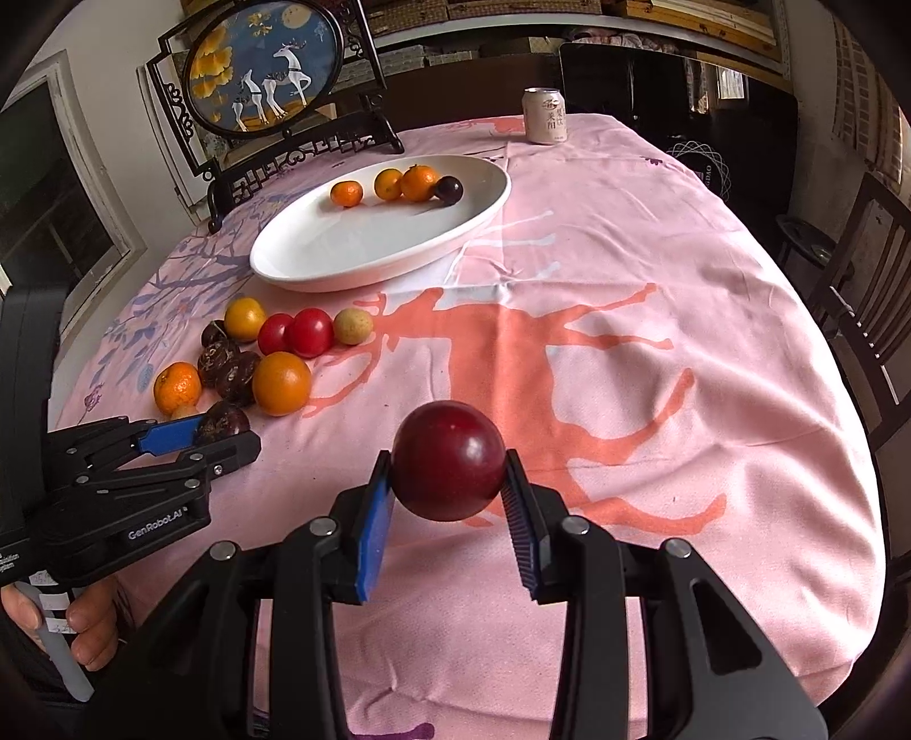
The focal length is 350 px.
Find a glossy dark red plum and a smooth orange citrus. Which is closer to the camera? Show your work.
Glossy dark red plum: at (447, 451), depth ≈ 10.1 cm
Smooth orange citrus: at (245, 317), depth ≈ 23.5 cm
Compare the depths: 10.1 < 23.5
Closer to the camera: glossy dark red plum
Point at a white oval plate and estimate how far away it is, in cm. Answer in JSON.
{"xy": [317, 245], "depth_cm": 31.7}
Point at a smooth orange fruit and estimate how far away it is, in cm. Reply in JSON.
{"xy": [283, 376], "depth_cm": 18.1}
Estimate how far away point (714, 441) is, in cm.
13.1
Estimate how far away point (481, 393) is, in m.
0.18
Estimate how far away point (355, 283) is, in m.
0.23
